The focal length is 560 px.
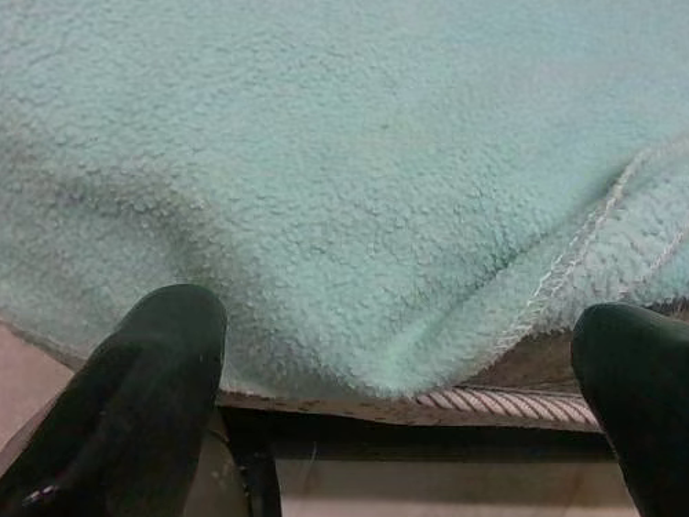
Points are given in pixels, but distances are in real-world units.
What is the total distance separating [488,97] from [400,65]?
0.073 feet

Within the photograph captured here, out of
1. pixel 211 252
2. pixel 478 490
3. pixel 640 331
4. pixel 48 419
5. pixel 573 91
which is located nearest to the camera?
pixel 48 419

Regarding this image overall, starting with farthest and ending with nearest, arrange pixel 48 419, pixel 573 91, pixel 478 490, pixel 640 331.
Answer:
pixel 478 490
pixel 573 91
pixel 640 331
pixel 48 419

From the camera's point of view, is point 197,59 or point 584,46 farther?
point 584,46

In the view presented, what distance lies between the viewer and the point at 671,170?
0.443 ft

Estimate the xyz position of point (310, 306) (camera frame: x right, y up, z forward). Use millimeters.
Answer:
(-7, -10, 112)

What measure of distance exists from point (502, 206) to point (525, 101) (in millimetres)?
31

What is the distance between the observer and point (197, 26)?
0.119 metres

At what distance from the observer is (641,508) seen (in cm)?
7.7

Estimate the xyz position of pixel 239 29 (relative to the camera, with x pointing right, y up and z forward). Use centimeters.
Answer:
(-2.2, 4.8, 12.0)

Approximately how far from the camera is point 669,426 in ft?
0.235

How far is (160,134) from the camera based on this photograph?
0.361ft

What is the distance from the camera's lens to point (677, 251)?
5.11 inches

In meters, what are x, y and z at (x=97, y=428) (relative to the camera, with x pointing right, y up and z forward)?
(-0.027, -0.018, 0.061)

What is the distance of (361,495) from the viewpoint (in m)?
0.548

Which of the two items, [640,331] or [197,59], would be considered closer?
[640,331]

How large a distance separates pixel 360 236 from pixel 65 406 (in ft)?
0.216

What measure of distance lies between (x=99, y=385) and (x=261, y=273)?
4.8 cm

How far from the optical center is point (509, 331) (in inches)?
4.59

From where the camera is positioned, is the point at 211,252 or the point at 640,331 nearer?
the point at 640,331

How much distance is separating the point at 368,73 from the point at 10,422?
0.493 metres

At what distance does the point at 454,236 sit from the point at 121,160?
68mm

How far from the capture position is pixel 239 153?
0.113 meters
